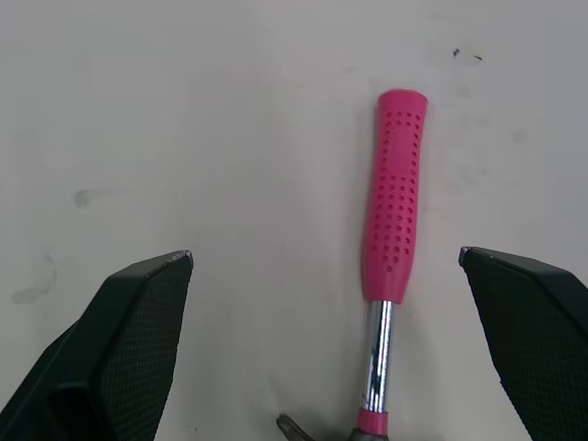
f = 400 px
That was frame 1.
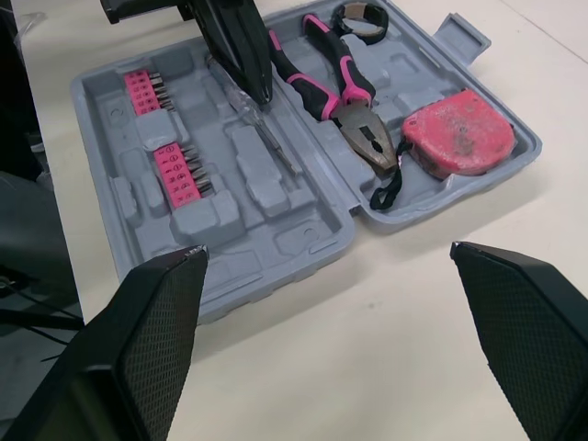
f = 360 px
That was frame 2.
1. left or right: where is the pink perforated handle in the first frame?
right
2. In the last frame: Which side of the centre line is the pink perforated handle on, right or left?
left
